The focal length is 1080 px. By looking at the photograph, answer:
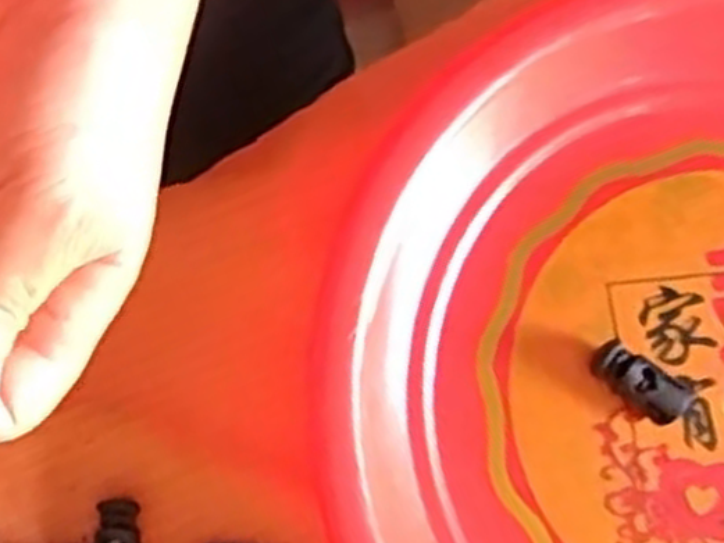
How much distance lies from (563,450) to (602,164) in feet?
0.290

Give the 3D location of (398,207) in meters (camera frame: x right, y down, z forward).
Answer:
(0.010, -0.019, 0.316)

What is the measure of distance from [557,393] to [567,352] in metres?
0.013

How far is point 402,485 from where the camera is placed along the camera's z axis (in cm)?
32.2

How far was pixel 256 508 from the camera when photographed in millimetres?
335

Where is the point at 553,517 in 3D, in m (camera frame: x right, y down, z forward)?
(0.056, 0.072, 0.337)

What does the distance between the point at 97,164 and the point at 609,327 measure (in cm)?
17.2

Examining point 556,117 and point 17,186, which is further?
point 556,117

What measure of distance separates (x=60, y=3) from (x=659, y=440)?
0.218 meters

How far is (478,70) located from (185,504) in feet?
0.521

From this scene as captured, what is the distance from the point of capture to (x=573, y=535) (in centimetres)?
33.7

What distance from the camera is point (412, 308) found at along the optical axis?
32.9cm

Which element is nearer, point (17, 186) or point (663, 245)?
point (17, 186)

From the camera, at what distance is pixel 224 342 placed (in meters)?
0.347

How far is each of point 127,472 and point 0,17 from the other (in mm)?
152

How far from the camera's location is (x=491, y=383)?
33.8 centimetres

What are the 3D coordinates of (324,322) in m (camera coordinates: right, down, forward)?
(-0.011, 0.015, 0.318)

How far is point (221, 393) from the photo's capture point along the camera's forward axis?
0.344 meters

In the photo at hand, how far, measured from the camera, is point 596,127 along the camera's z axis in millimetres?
347

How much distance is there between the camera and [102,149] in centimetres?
24.6
